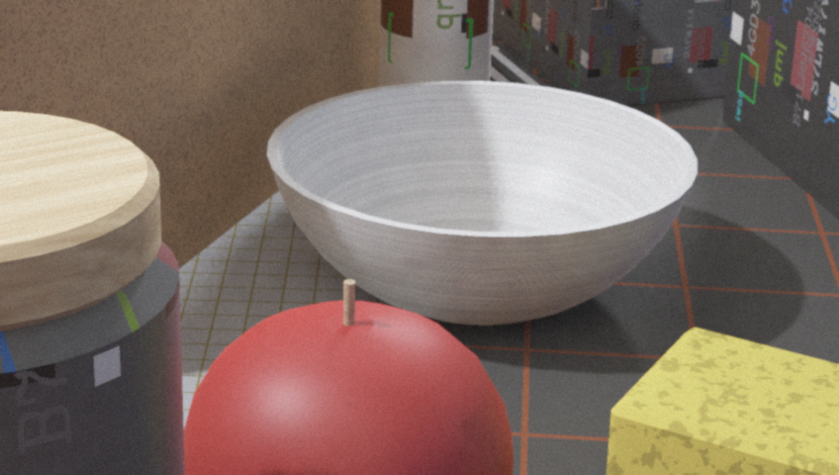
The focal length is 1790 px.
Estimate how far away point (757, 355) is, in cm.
48.1
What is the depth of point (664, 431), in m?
0.448
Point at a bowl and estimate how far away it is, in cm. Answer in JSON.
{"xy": [480, 185], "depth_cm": 62.2}
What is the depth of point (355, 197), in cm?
60.3
